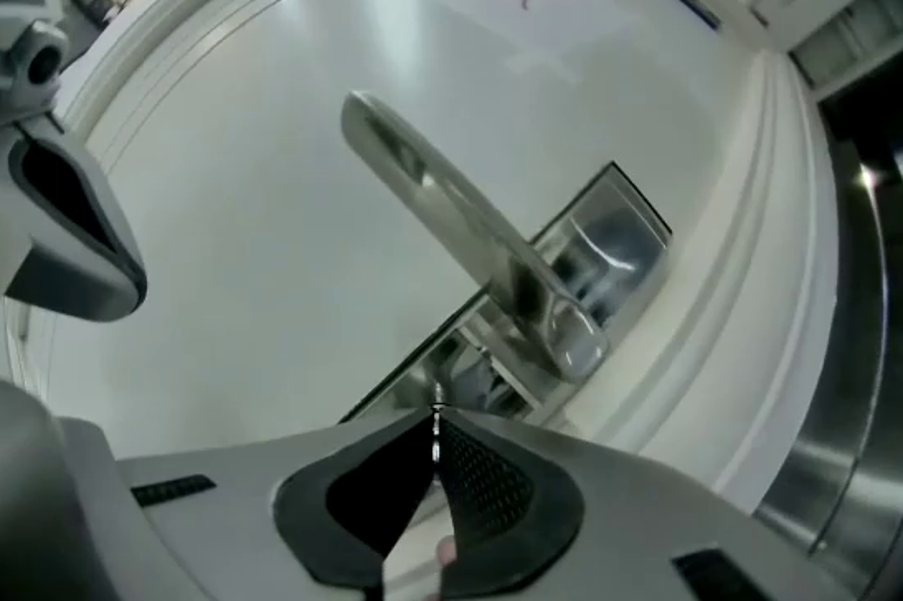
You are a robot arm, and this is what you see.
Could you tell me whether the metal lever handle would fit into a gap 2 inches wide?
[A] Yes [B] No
A
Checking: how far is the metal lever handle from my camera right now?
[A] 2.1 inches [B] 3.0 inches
B
